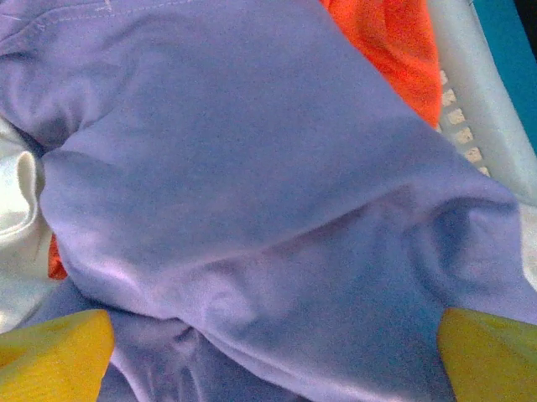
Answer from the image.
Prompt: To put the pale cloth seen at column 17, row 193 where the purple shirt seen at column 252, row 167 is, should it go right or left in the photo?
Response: right

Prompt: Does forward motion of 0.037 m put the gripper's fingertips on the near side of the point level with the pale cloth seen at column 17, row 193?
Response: yes

